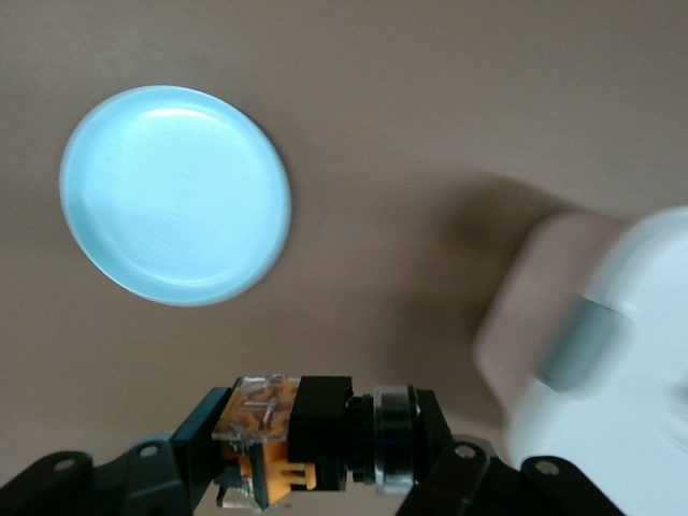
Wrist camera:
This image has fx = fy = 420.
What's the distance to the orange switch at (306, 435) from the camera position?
13 centimeters
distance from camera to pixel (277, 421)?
13 centimeters
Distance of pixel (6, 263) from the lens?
37 centimeters
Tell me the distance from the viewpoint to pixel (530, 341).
33 centimeters
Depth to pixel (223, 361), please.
42 centimeters
